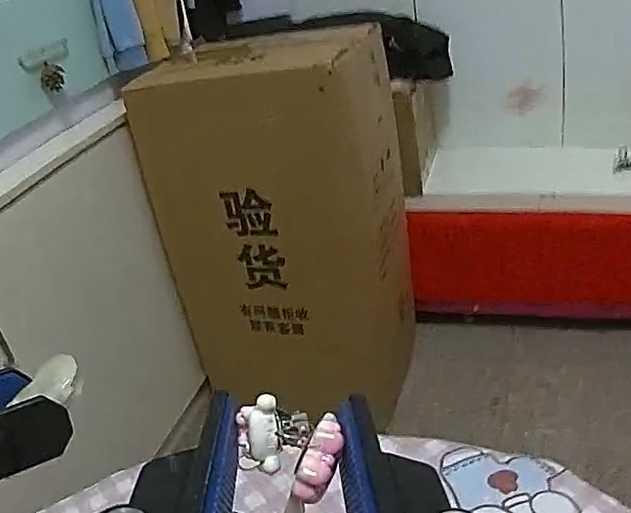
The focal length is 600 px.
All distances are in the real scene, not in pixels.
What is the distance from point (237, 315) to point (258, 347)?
3.56 inches

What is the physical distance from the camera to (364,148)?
1046mm

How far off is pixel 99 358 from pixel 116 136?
42.5 centimetres

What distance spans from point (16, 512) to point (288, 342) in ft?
2.15

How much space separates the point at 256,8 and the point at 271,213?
2.366ft

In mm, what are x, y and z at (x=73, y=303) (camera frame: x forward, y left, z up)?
(1008, 427, -83)

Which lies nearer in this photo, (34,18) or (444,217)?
(34,18)

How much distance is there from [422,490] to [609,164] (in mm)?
1548

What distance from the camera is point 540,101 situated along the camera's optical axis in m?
1.52

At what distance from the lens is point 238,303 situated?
4.109 ft

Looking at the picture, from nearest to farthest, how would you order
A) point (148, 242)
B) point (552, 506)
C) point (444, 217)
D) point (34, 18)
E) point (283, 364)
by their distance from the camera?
point (552, 506)
point (34, 18)
point (148, 242)
point (283, 364)
point (444, 217)

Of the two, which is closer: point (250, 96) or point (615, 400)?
point (250, 96)

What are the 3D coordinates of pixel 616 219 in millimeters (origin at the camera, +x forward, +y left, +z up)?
(1270, -696, 86)

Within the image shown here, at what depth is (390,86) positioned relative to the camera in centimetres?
123.6

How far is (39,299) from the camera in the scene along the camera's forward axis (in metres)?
0.93

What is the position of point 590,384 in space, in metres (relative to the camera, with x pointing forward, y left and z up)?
(1.318, -0.661, -0.303)

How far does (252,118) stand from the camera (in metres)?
1.01

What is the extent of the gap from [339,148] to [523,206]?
1.945ft

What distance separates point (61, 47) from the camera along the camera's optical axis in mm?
1055

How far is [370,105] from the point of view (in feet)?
3.58

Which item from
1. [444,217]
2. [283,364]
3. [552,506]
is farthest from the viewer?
[444,217]

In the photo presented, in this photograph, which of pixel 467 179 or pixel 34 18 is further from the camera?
pixel 467 179

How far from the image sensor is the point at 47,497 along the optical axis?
929 mm
